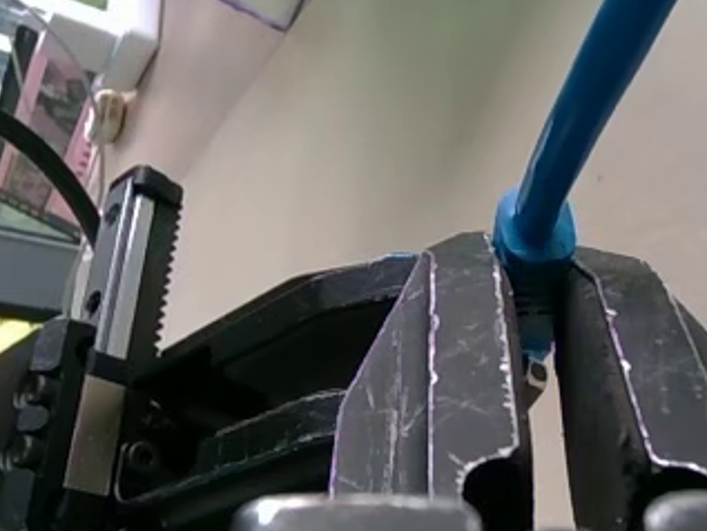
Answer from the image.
Question: What's the spatial distance between the surface at (134, 273) and the surface at (43, 110) in m?
Answer: 0.713

Question: In this picture, how far from the camera is the surface at (43, 110) in m?
Answer: 0.821

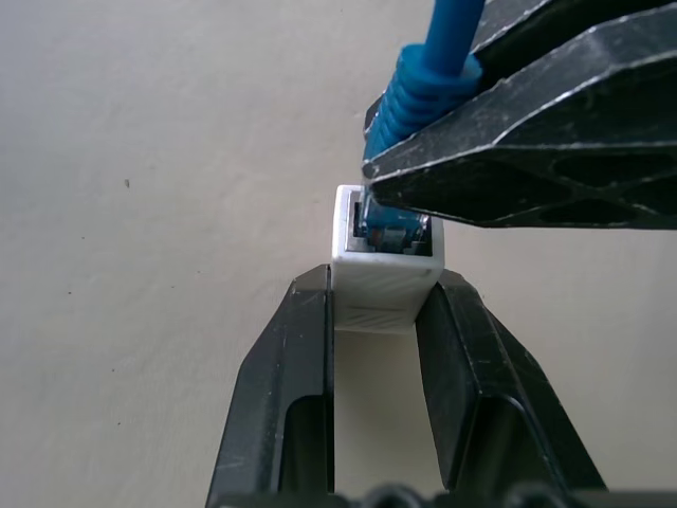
Question: What's the spatial distance between the surface at (230, 62) and the coupler at pixel (385, 276) in m?
Answer: 0.084

Question: In this picture, how far from the camera is the surface at (383, 110) in m?
Answer: 0.064

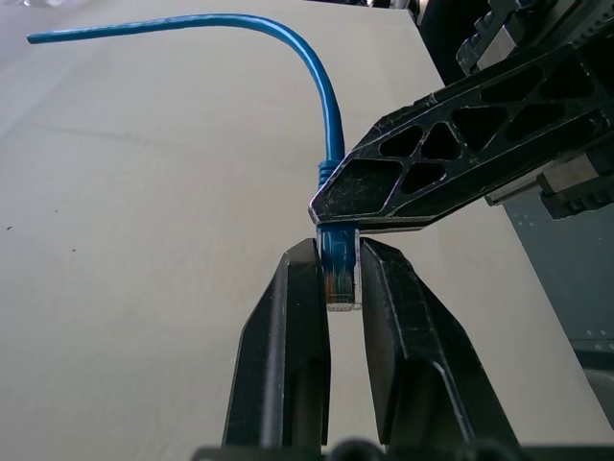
Question: What's the spatial distance between the surface at (153, 346) and the surface at (162, 204) in m?
Answer: 0.092

Question: In this picture, how far from the camera is the surface at (440, 190) in m?
Answer: 0.090

